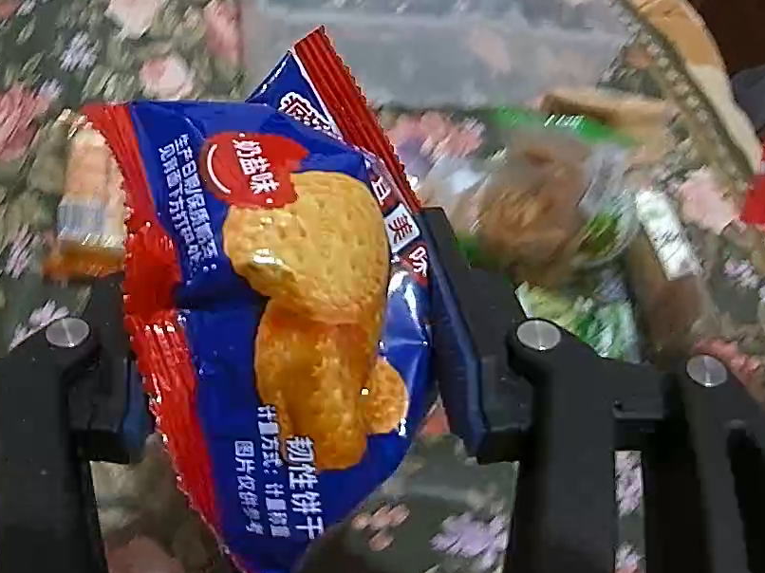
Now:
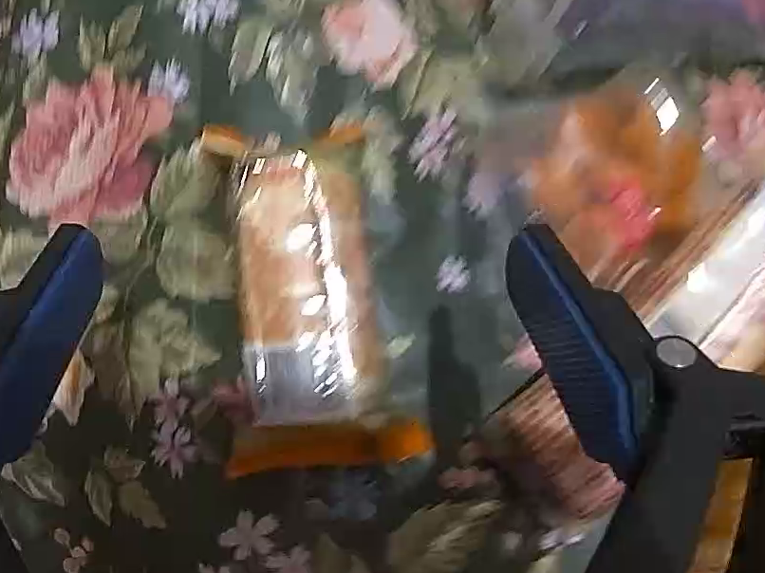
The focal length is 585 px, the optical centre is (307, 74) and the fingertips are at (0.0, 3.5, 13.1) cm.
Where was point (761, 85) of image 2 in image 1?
[451, 122]
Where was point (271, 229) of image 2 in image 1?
[86, 149]
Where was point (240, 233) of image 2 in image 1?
[70, 153]
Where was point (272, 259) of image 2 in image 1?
[83, 164]
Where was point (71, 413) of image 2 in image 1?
out of view
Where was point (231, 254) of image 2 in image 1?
[64, 167]
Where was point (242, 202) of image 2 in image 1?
[73, 139]
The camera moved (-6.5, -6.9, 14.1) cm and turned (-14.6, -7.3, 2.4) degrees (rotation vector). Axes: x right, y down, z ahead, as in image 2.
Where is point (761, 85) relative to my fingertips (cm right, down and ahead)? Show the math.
In image 1: (451, 122)
Lens distortion: too large to triangulate
Depth ≈ 19.8 cm
Right of the camera ≈ 19.8 cm
Down from the camera ≈ 0.5 cm
Offset = (right, down, depth) − fingertips = (19.8, 0.5, 19.8) − (0.0, 3.5, 13.1) = (19.8, -3.0, 6.7) cm
Between the fingers? no
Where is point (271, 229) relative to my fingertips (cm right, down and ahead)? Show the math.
In image 1: (86, 149)
Lens distortion: small
With the camera's turn undone = (86, 149) rotated by (14.6, 7.3, -2.4) degrees = (168, 6)
Disparity in y = 6 − 229 = -223 px
Pixels from centre = 6 − 74 = -68 px
Depth = (focal length × move down − pixels from centre × move ahead) / disparity = (585 × (-6.9) − (-68) × 14.1) / (-223) = (-4036.5 − (-958.8)) / (-223) = -3077.7 / (-223) = 13.8 cm
Right of the camera = (x − centre x) × depth / focal length = (271 − 307) × 13.8 / 585 = -0.8 cm
Down from the camera = (y − centre y) × depth / focal length = (229 − 74) × 13.8 / 585 = 3.7 cm
Offset = (right, down, depth) − fingertips = (-0.8, 3.7, 13.8) − (0.0, 3.5, 13.1) = (-0.8, 0.2, 0.7) cm
Between the fingers? maybe
